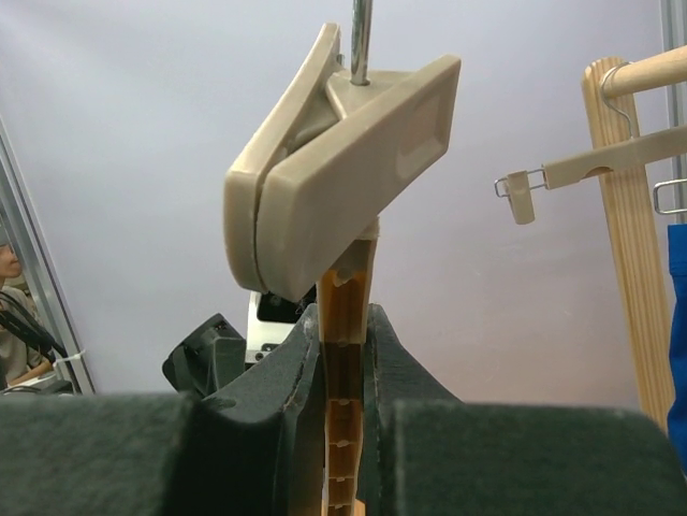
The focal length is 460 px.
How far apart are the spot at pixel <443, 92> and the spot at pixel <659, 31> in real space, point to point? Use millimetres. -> 791 millimetres
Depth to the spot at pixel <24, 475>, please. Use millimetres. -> 32 millimetres
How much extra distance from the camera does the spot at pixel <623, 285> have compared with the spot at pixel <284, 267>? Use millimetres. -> 442 millimetres
